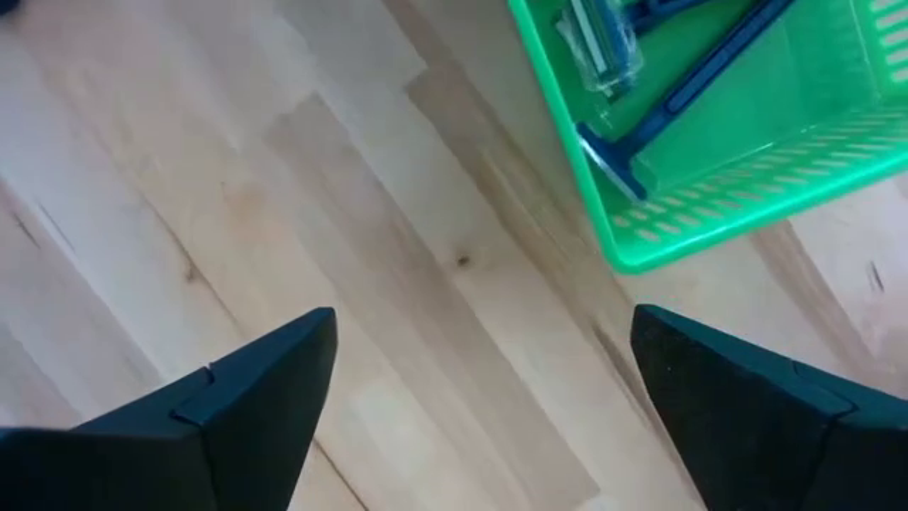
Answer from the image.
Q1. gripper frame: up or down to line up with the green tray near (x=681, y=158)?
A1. up

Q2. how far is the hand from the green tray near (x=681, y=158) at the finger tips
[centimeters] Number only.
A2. 13

